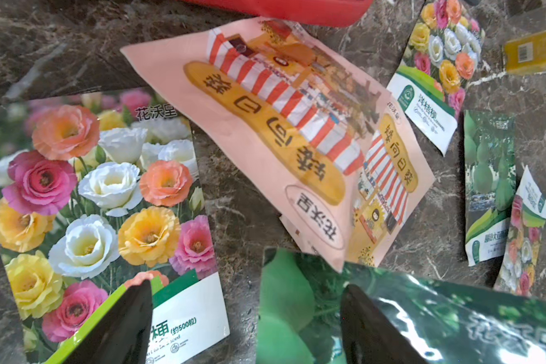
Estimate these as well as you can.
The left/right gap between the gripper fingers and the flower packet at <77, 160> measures 0.099 m to the left.
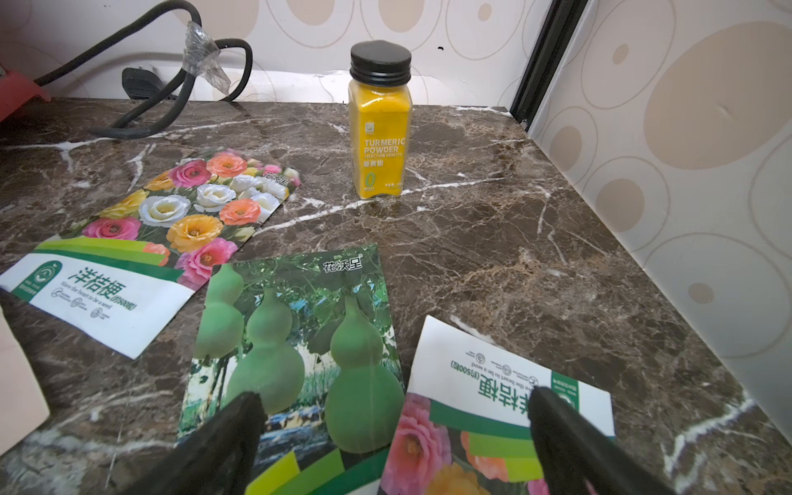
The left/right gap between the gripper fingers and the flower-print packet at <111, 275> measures 0.188 m to the left.
